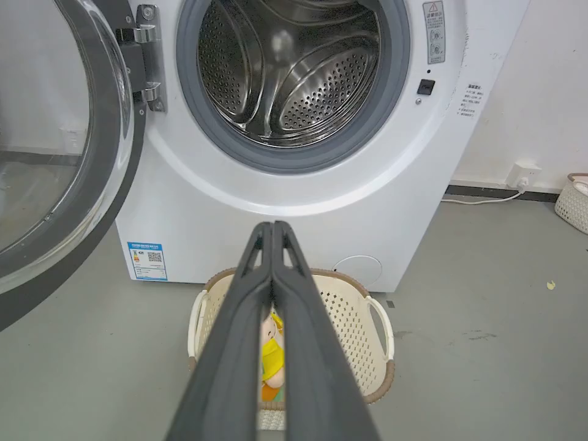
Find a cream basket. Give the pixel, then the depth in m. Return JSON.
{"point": [376, 306], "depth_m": 0.504}
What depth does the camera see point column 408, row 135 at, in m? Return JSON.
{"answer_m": 0.502}
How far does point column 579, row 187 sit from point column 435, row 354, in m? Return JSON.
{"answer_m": 0.969}
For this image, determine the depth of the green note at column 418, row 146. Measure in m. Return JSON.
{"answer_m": null}
